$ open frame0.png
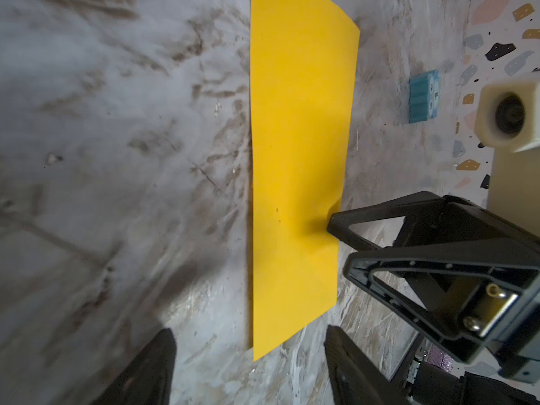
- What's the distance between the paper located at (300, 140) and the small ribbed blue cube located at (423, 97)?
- 228 millimeters
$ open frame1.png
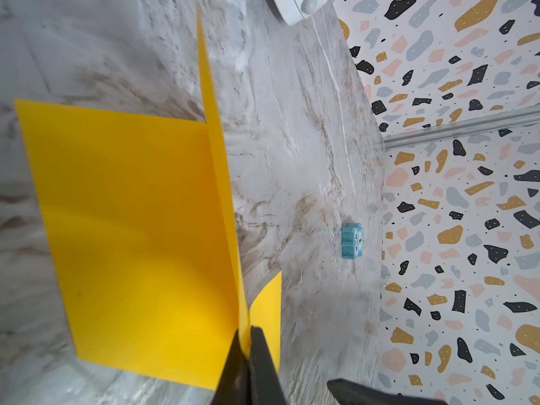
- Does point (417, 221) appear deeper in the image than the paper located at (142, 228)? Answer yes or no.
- yes
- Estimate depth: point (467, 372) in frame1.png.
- 576 millimeters
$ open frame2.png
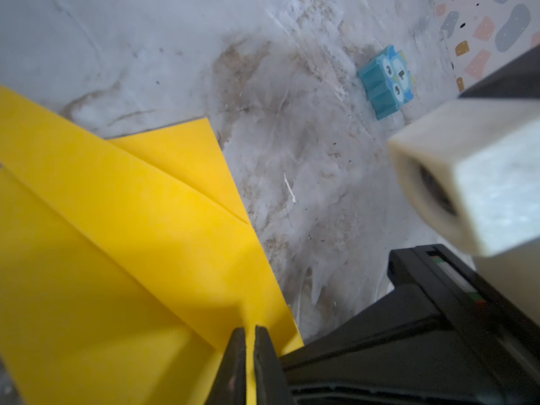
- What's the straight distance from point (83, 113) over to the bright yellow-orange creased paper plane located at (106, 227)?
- 43 millimeters
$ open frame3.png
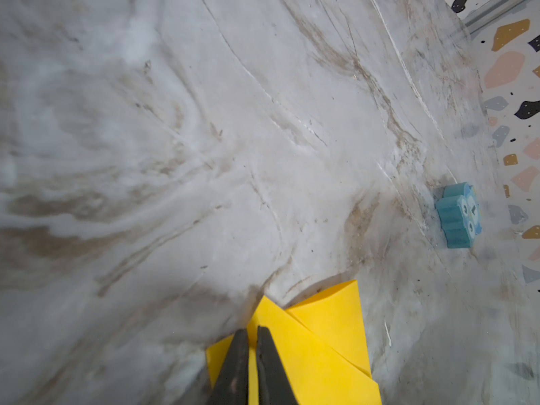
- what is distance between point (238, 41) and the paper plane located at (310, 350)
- 154 millimeters
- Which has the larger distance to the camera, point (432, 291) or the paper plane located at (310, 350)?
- point (432, 291)
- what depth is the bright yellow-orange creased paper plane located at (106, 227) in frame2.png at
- 78 millimeters
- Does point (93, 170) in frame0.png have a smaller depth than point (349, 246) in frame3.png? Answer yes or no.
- yes
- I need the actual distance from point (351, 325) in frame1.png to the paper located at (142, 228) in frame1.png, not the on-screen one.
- 424 millimeters
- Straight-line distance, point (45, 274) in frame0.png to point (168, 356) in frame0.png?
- 49 millimeters
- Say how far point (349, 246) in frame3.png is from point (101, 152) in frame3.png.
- 140 millimeters
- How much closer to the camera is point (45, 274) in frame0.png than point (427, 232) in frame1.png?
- 624 millimeters
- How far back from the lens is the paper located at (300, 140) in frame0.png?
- 150 millimeters
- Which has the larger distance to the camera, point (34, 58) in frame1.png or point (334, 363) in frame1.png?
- point (334, 363) in frame1.png
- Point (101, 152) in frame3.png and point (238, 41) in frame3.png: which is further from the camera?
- point (238, 41) in frame3.png
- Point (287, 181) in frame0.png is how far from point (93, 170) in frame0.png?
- 100 millimeters
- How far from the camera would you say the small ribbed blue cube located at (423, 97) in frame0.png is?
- 291 millimeters
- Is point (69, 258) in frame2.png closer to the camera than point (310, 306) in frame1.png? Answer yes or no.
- yes
